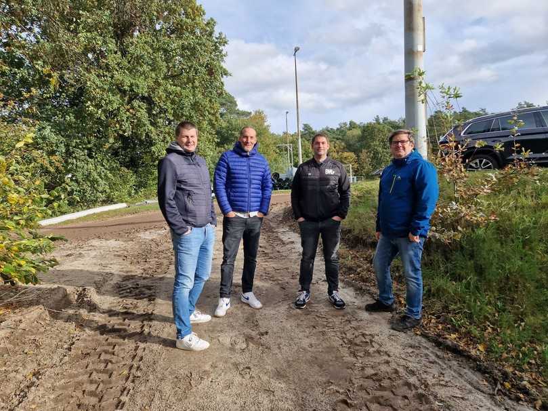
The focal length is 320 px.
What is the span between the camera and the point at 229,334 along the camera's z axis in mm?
3357

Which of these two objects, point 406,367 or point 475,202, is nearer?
point 406,367

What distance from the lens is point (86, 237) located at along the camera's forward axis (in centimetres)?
841

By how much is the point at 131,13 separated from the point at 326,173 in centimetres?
1712

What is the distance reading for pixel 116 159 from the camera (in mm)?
18000

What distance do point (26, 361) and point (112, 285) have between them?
210 cm

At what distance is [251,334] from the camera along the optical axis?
11.0 ft

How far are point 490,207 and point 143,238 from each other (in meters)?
7.44

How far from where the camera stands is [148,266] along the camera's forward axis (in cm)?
582

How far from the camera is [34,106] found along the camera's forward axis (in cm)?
1391

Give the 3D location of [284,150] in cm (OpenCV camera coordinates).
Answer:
(204, -1110, 6519)

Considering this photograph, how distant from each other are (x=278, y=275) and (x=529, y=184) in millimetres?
4200

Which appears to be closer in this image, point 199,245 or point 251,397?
point 251,397

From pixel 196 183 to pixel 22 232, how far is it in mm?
1666

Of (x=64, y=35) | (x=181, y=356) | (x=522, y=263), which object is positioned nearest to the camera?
(x=181, y=356)

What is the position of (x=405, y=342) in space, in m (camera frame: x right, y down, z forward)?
(1.27, 1.32, 3.13)

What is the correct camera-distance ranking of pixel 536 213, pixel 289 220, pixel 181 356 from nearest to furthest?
pixel 181 356, pixel 536 213, pixel 289 220

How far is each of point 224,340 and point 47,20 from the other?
15882 millimetres

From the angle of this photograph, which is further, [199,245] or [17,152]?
[17,152]

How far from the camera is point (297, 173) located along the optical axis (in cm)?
396

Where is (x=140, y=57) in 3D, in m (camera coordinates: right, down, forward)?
(-6.25, -6.90, 15.19)

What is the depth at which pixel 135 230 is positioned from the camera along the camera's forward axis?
30.3 ft

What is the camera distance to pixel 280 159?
46.9 metres
